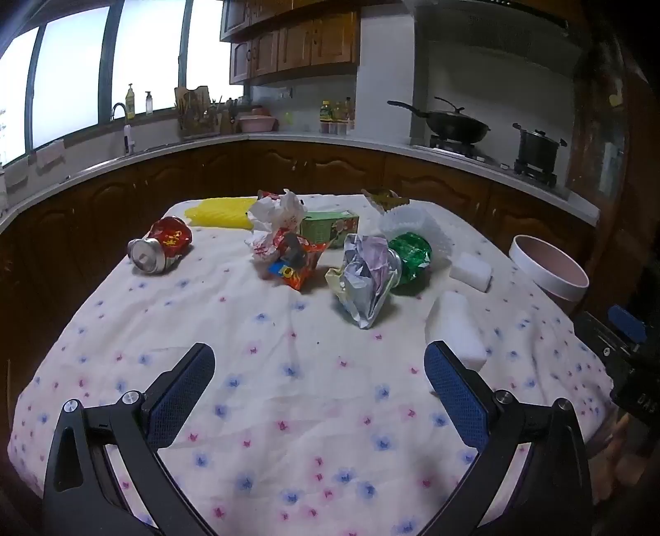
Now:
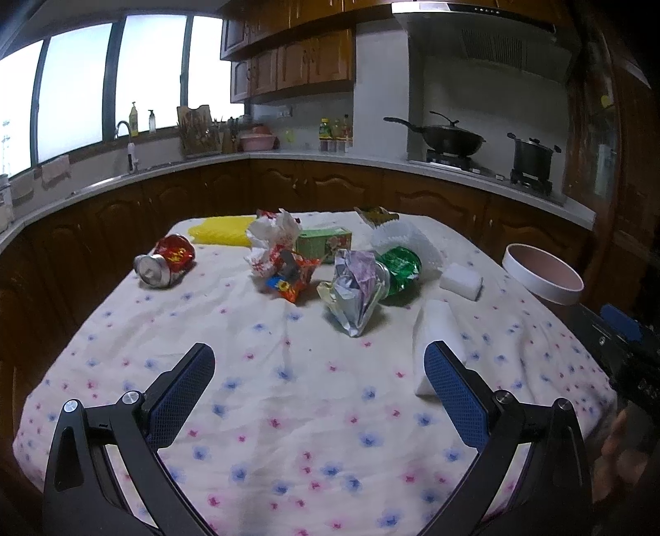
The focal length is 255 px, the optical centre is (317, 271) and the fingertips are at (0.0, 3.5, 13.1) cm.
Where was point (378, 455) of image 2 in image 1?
[392, 459]
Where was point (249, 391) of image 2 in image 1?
[253, 390]
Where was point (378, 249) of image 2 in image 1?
[386, 234]
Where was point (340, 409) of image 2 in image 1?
[352, 409]
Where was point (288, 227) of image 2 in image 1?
[293, 209]
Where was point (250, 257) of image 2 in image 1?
[251, 240]
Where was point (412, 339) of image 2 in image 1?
[425, 332]
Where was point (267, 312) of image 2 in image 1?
[270, 301]
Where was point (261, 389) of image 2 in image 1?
[266, 387]
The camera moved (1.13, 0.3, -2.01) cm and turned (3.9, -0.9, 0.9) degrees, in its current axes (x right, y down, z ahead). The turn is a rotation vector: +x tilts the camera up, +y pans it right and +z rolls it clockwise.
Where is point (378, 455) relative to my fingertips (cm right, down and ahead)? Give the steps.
Same point in image 1: (392, 459)
Lens distortion: too large to triangulate
Depth ≈ 13.6 cm
Right of the camera ≈ 4.1 cm
Down from the camera ≈ 12.5 cm
Offset = (right, down, depth) − fingertips = (4.1, 12.5, 13.6) − (0.0, 3.5, 13.1) = (4.1, 9.0, 0.5) cm
Would closing now pinch that exact spot? no
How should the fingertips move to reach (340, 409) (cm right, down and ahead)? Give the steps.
Same point in image 1: (352, 409)
Lens distortion: noticeable, but triangulation still works here
Without the rotation = (352, 409) rotated by (-3.9, 0.9, -0.9) degrees = (360, 432)
Shift in y = 432 − 409 = 23 px
Pixels from centre = 432 − 271 = 161 px
Depth = (focal length × move down − pixels from centre × move ahead) ÷ shift = (255 × 0.3 − 161 × (-2.01)) ÷ 23 = (76.5 − (-323.61)) ÷ 23 = 400.11 ÷ 23 = 17.4 cm
Right of the camera ≈ 1.7 cm
Down from the camera ≈ 10.6 cm
Offset = (right, down, depth) − fingertips = (1.7, 10.6, 17.4) − (0.0, 3.5, 13.1) = (1.7, 7.1, 4.3) cm
Would closing now pinch that exact spot? no
